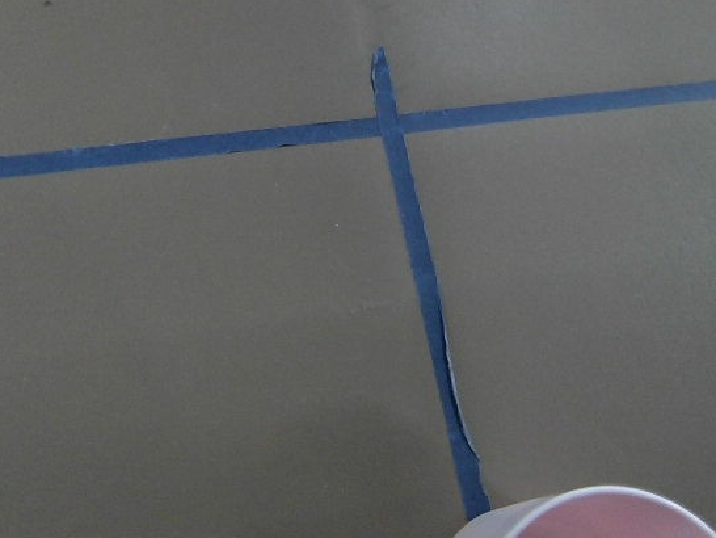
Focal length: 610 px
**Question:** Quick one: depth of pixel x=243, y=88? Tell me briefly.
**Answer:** The camera's distance to pixel x=243, y=88 comes out to 27.4 centimeters.

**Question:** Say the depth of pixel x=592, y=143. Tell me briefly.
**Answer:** The camera's distance to pixel x=592, y=143 comes out to 28.1 centimeters.

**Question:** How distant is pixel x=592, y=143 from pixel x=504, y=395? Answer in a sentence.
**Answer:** A string stretched from pixel x=504, y=395 to pixel x=592, y=143 would measure 12.6 centimeters.

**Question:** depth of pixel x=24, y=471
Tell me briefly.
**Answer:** The range from the camera to pixel x=24, y=471 is 22.2 centimeters.

